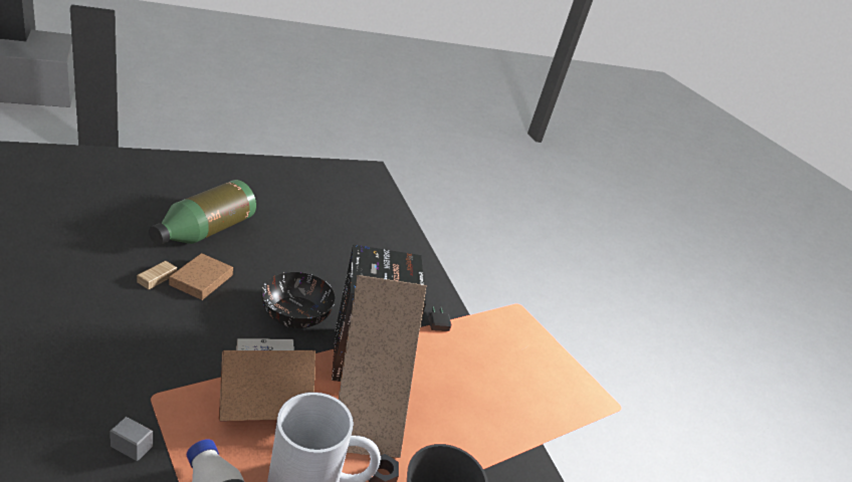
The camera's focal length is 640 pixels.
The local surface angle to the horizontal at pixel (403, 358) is 54 deg.
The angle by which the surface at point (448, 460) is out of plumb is 10 deg.
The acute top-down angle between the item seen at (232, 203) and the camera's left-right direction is 59 deg.
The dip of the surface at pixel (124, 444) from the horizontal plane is 89 deg.
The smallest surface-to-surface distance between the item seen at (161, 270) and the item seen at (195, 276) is 0.7 cm.
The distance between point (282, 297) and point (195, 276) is 12.7 cm.
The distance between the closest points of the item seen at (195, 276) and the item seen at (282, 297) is 7.2 cm.
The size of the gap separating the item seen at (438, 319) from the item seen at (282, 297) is 15.0 cm.
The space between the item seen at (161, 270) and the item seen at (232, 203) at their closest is 2.8 cm.
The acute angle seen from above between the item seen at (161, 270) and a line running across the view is 61 deg.
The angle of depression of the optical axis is 32 deg.
